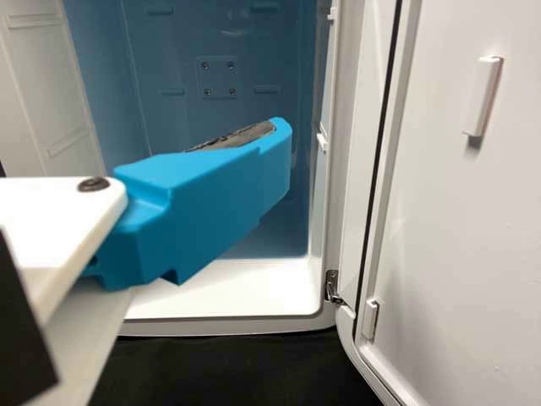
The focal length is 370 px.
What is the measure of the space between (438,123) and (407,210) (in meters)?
0.06

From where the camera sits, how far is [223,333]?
0.35m

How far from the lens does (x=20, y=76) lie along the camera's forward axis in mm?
245

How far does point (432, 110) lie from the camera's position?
0.636ft

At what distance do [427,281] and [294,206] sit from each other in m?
0.26

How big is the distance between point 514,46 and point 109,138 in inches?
13.61

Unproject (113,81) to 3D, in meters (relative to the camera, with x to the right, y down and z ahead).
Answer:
(-0.162, -0.129, 0.393)

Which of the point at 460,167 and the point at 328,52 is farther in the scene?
the point at 328,52

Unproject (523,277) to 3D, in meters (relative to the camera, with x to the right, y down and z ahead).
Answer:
(0.116, 0.033, 0.169)

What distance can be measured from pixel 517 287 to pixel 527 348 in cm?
3.0

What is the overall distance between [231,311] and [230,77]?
26.7 centimetres

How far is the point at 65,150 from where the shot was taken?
0.30 metres

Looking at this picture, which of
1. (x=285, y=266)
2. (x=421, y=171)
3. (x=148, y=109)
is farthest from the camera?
(x=148, y=109)

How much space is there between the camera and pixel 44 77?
0.886 feet

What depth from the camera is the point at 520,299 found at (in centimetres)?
17.2

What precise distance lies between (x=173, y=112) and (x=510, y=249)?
1.270 feet

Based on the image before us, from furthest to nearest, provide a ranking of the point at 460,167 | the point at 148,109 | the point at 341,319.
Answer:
the point at 148,109 > the point at 341,319 > the point at 460,167

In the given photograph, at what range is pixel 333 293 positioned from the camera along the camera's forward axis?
32.0 centimetres

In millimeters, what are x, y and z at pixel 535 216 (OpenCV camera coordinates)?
(114, 6, 158)

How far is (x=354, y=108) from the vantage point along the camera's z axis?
0.807 feet

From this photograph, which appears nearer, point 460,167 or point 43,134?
point 460,167

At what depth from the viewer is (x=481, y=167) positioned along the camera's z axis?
0.18 metres

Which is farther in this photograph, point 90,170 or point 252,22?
point 252,22
